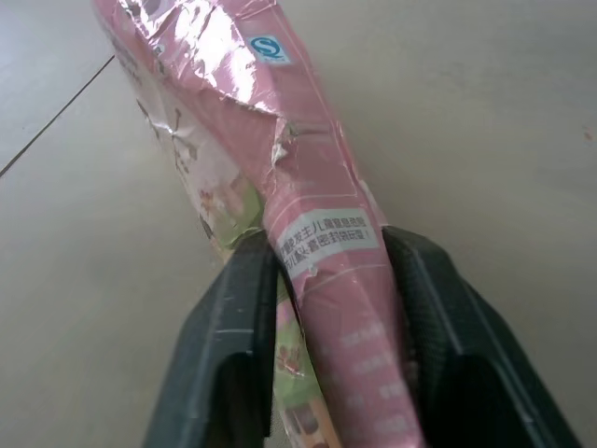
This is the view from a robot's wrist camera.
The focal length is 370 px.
> What's the depth to the spot at pixel (350, 422)?
Roughly 64 millimeters from the viewpoint.
> What's the depth to the spot at pixel (367, 20)?
Roughly 184 millimeters from the viewpoint.
> What's the depth to the spot at pixel (43, 131)?
Roughly 163 millimeters from the viewpoint.
> What's the depth to the spot at pixel (33, 108)?
Roughly 168 millimeters from the viewpoint.
> What's the depth to the spot at pixel (272, 132)?
Roughly 85 millimeters from the viewpoint.
> What's the depth to the spot at pixel (343, 298)?
Roughly 67 millimeters from the viewpoint.
> depth from camera for the spot at pixel (57, 288)
Looks like 127 millimeters.
